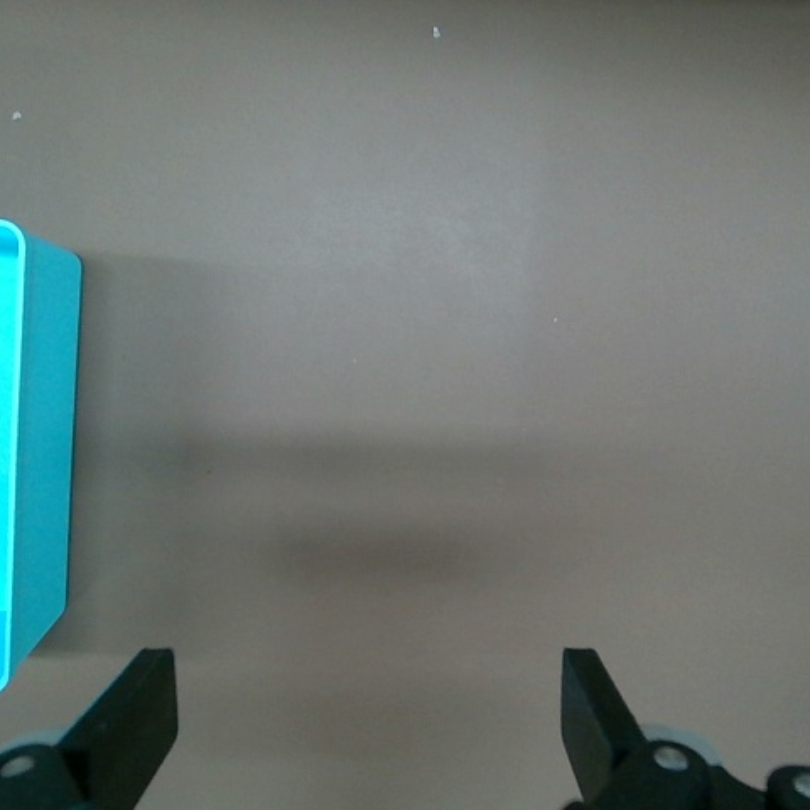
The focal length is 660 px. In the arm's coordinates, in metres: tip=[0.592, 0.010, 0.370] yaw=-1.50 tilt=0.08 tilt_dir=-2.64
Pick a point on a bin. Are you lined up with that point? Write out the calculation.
Bin: pixel (43, 441)
Spot straight below the gripper: (383, 417)
Gap right in the picture ≈ -0.241 m
Gap up in the picture ≈ -0.003 m
Picture right, in the arm's axes = (cos(yaw), sin(yaw)) = (cos(-1.50), sin(-1.50)) = (0.071, -0.997)
Picture up, in the arm's axes = (-sin(yaw), cos(yaw)) = (0.997, 0.071)
Move = gap right × picture right + gap up × picture up = -0.241 × (0.071, -0.997) + (-0.003) × (0.997, 0.071) = (-0.020, 0.240) m
Goal = tip + move = (0.592, 0.010) + (-0.020, 0.240) = (0.572, 0.250) m
Distance to move = √((-0.020)² + 0.240²) = 0.241 m
Lined up (within 0.02 m)? 0.241 ≥ 0.02, so no
